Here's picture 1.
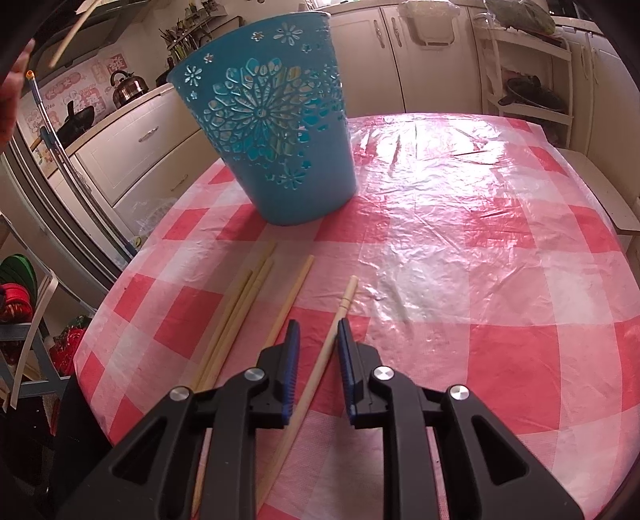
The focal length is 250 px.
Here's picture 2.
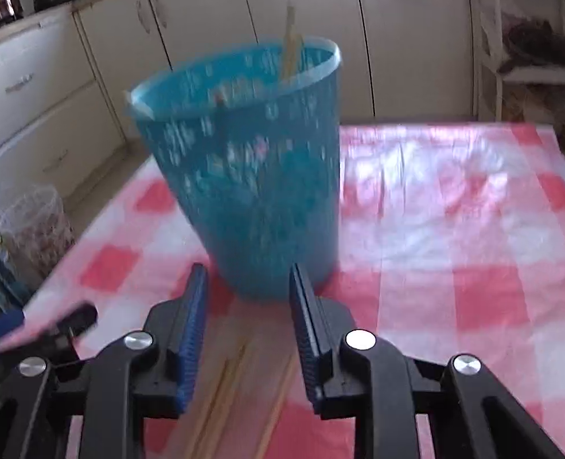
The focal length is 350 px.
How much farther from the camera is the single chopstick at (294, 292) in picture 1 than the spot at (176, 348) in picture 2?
8.1cm.
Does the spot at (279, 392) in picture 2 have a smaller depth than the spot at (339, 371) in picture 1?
No.
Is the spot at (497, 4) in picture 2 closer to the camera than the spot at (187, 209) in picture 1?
No.
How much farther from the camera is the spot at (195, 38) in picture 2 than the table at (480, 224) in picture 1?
96.8cm.
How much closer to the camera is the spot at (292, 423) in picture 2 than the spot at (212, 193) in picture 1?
11.7cm.
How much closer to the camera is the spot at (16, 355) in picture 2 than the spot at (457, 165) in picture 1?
6.1cm.
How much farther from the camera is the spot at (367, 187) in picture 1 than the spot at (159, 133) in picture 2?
4.5cm.
